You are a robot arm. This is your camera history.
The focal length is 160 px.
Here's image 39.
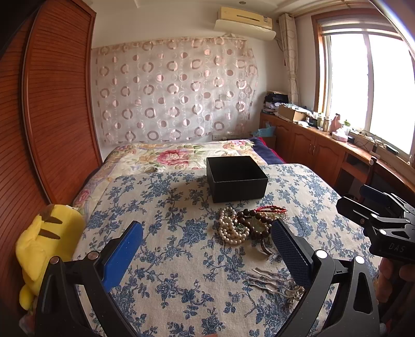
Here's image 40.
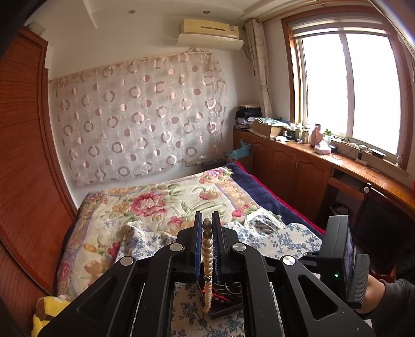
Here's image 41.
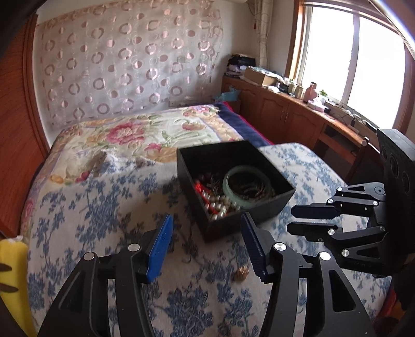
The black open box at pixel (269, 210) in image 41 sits 19.1 cm from the camera.
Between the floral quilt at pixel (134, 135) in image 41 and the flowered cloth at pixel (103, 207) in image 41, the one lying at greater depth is the floral quilt.
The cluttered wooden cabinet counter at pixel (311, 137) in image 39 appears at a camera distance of 135.2 cm.
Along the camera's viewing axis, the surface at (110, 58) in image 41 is 113.6 cm out.
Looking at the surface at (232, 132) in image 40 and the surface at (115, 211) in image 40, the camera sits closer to the surface at (115, 211) in image 40.
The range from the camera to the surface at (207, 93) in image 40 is 189.7 cm.
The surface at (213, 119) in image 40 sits 206.7 cm from the camera.
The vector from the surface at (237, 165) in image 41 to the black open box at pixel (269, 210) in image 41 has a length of 11.5 cm.
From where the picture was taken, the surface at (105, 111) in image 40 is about 149.9 cm away.
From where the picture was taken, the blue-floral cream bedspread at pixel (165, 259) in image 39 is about 23.4 cm away.
